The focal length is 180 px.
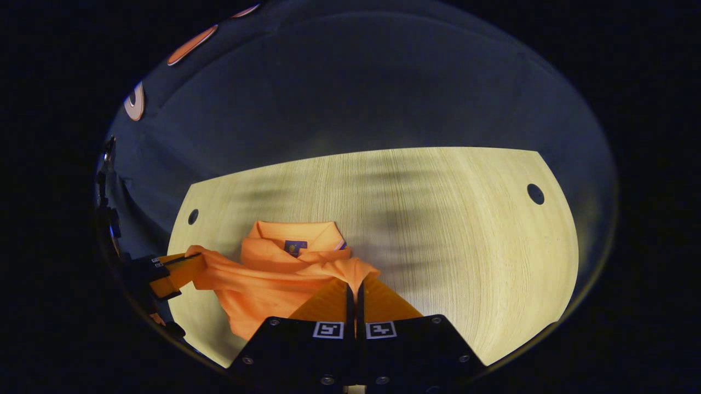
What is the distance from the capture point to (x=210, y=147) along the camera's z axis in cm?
28.0

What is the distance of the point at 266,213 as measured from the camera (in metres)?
0.309

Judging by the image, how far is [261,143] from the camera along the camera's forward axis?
29.6cm

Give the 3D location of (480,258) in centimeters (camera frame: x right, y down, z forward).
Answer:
(18.7, 9.4, 19.3)

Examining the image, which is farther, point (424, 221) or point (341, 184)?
point (341, 184)

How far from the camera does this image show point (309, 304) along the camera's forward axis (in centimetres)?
9.2

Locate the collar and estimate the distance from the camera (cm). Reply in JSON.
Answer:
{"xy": [296, 232], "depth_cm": 27.0}

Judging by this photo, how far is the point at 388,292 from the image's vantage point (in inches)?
4.16

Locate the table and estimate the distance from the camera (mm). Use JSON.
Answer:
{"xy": [465, 230], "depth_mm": 223}

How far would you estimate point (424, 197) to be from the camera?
0.874 ft

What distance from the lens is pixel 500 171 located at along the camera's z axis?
25.5 cm

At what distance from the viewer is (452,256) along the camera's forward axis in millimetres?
209

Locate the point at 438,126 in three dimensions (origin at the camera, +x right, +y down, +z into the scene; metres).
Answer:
(0.148, -0.145, 0.251)

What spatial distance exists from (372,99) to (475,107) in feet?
0.552

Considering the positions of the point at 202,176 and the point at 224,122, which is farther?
the point at 202,176

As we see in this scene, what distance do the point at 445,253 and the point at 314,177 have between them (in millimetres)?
273

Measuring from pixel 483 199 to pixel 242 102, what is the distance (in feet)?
1.409

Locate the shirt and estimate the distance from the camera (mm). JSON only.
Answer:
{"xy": [268, 279], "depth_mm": 175}

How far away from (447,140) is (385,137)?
0.402 ft

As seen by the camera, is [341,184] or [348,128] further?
[341,184]
